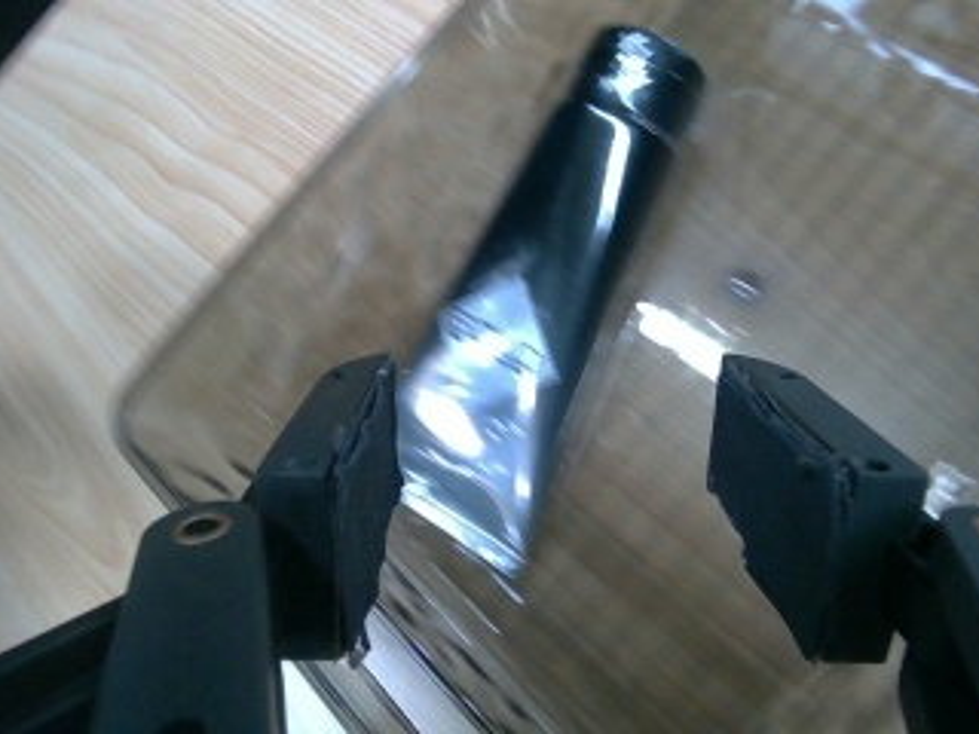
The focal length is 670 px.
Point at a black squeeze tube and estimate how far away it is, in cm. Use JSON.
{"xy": [558, 237], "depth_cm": 17.8}
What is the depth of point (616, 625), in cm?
18.0
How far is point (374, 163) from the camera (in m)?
0.234
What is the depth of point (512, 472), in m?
0.178
